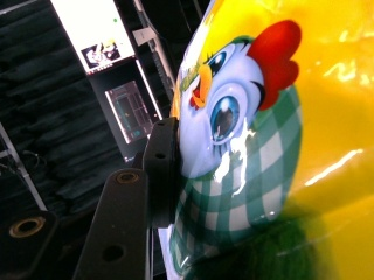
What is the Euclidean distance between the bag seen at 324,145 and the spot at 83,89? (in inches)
Approximately 107.7 in.
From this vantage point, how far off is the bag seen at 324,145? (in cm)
Approximately 5.5 cm.
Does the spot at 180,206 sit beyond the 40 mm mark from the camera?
Yes.
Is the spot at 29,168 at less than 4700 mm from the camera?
Yes.
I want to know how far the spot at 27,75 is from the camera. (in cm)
Approximately 250.5 cm.
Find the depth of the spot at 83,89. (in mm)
Approximately 2526 mm.
